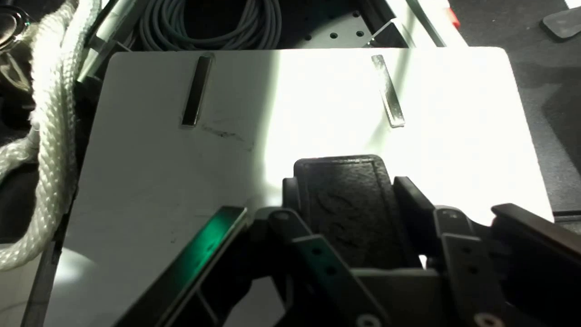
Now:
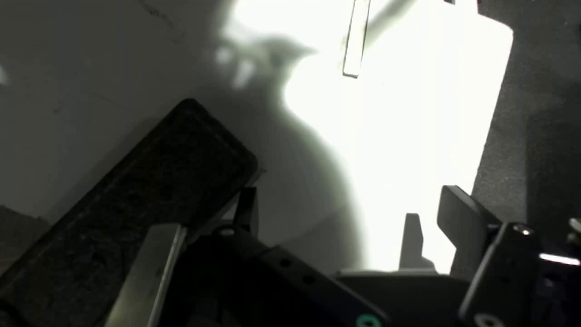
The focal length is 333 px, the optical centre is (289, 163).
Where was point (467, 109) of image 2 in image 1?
[502, 118]
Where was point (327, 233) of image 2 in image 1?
hidden
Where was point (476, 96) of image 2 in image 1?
[503, 106]
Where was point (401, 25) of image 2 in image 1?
[417, 75]
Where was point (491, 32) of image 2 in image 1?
[488, 55]
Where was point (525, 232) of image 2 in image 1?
on the gripper
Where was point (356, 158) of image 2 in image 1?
[435, 189]
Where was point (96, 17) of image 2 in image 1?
[179, 155]
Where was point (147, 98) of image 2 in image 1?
[244, 203]
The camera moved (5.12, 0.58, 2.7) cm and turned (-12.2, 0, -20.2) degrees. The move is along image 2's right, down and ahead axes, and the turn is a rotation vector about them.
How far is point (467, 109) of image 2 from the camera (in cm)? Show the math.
Same point in image 1: (502, 118)
Lens distortion: small
Corrected for the turn = (502, 118) rotated by (12.2, 0, 20.2) degrees = (523, 125)
Parallax in x = 523 - 467 = 56 px
Pixels from centre = 523 - 289 = 234 px
Depth = (focal length × move right - pixels from centre × move ahead) / parallax = (333 × 5.12 - 234 × 2.7) / 56 = (1704.96 - 631.8) / 56 = 1073.16 / 56 = 19.2 cm
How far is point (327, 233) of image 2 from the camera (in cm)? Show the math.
Same point in image 1: hidden, so can't triangulate
Depth ≈ 17.6 cm
